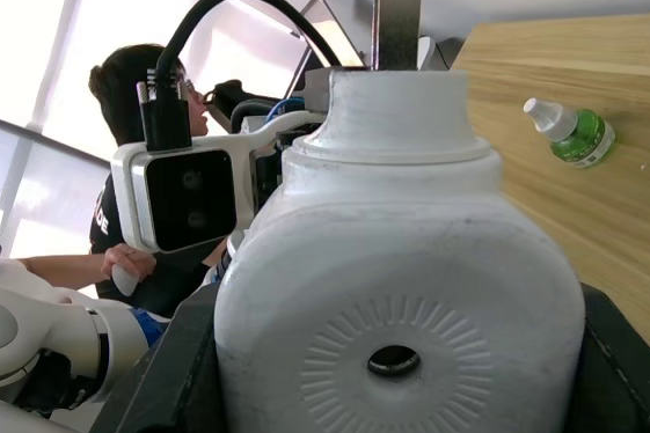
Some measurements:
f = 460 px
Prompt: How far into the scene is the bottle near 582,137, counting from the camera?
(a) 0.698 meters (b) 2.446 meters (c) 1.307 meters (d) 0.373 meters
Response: d

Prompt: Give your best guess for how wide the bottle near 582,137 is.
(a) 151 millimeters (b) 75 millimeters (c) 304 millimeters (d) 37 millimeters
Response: d

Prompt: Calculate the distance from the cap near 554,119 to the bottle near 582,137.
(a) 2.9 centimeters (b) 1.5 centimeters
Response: a

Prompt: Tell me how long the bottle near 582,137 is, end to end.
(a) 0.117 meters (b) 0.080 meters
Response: b

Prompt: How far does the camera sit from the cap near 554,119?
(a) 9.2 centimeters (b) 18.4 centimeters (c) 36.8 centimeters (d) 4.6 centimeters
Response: c

